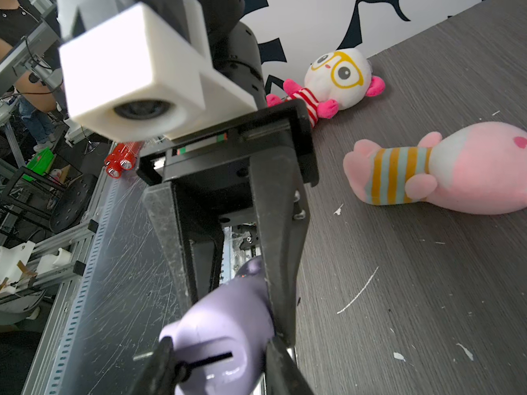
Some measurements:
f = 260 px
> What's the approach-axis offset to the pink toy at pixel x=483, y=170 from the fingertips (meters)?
0.193 meters
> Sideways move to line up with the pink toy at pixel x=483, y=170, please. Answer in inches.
10.3 inches right
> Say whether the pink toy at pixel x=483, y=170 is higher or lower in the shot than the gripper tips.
higher
